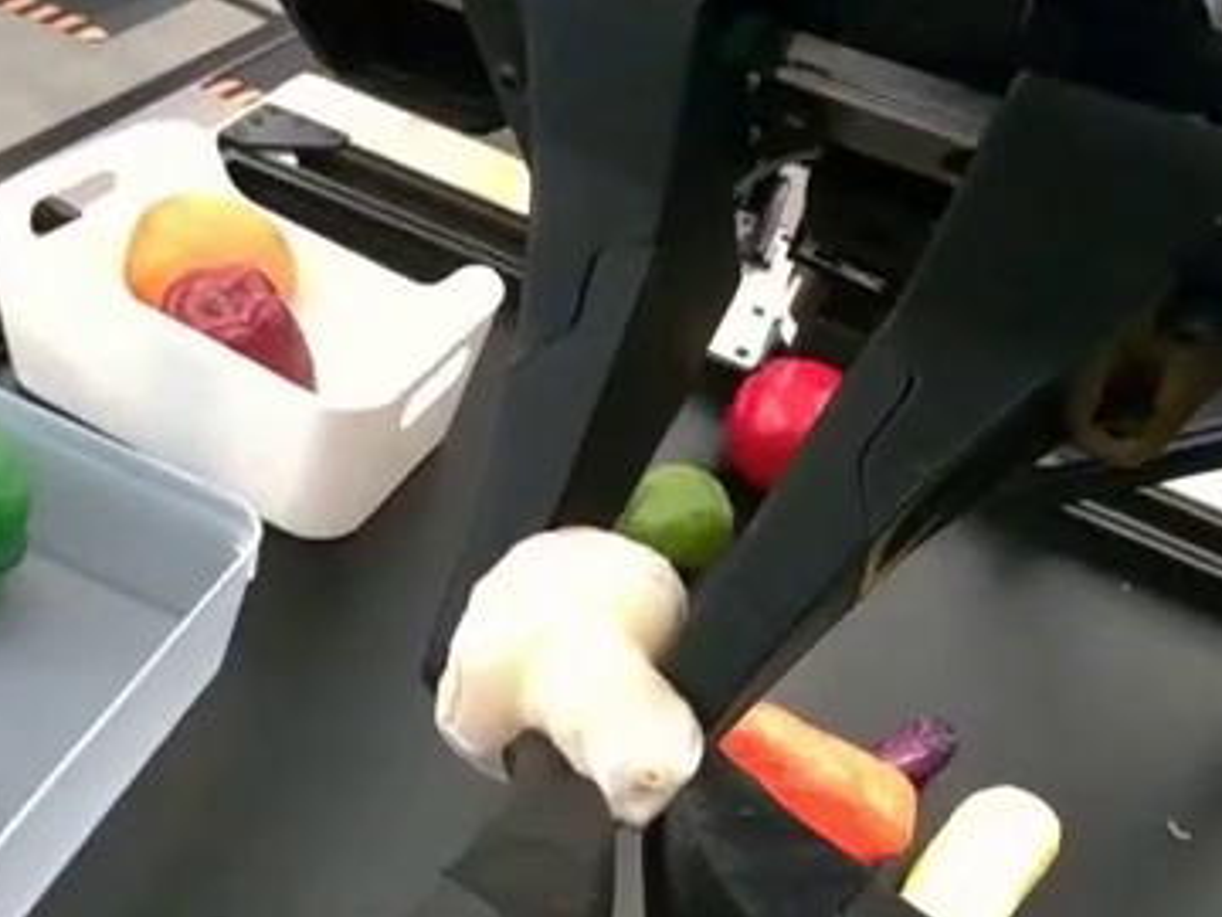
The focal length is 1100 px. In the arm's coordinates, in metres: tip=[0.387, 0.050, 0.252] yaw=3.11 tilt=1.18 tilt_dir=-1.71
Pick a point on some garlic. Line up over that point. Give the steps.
Garlic: pixel (578, 602)
Spot straight below the gripper: (627, 783)
Gap right in the picture ~ -0.008 m
Gap up in the picture ~ 0.012 m
Picture right, in the arm's axes = (cos(yaw), sin(yaw)) = (cos(3.11), sin(3.11)) = (-1.000, 0.032)
Picture up, in the arm's axes = (-sin(yaw), cos(yaw)) = (-0.032, -1.000)
Move = gap right * picture right + gap up * picture up = -0.008 * (-1.000, 0.032) + 0.012 * (-0.032, -1.000) = (0.008, -0.012) m
New position = tip + move = (0.387, 0.050) + (0.008, -0.012) = (0.395, 0.038) m
Distance to move = sqrt(0.008**2 + (-0.012)**2) = 0.014 m
Already lined up (within 0.02 m)? 0.014 < 0.02, so yes
